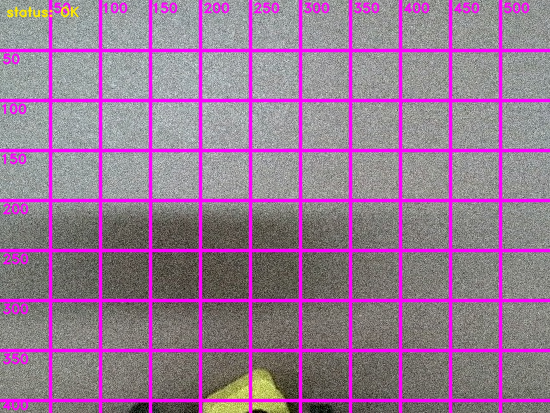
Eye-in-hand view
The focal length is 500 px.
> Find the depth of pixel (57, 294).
Roughly 14.4 cm.
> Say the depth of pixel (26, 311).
It's 14.3 cm away.
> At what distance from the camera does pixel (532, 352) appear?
That's 17.0 cm.
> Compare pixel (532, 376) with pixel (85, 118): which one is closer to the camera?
Closer: pixel (85, 118)
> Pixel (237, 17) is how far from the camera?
Close to 14.8 cm.
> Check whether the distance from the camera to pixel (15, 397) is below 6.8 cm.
No.
